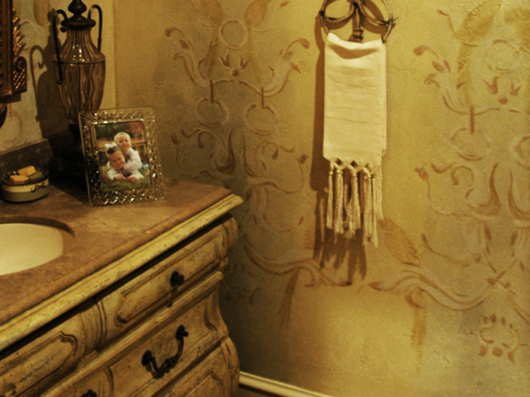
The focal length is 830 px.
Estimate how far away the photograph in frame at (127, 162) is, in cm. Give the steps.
Edges: (116, 108), (127, 203)
Actual span ≈ 22.5 cm
Span in pixels = √((127 - 116)² + (203 - 108)²) = 96 px
Depth = focal length · actual span / span in pixels = 830 · 22.5 / 96 = 194.5 cm
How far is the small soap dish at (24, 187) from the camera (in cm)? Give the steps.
Edges: (0, 185), (48, 184)
Actual span ≈ 11.3 cm
Span in pixels = √((48 - 0)² + (185 - 184)²) = 48 px
Depth = focal length · actual span / span in pixels = 830 · 11.3 / 48 = 195.4 cm
